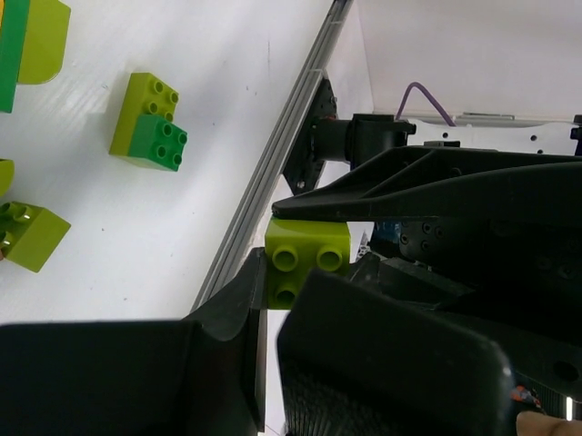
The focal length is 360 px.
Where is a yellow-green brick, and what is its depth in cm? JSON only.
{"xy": [297, 245], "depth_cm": 13.2}
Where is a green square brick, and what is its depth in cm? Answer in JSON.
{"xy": [31, 231], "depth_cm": 18.7}
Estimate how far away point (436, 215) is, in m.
0.14
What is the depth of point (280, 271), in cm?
13.6
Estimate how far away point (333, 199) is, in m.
0.15
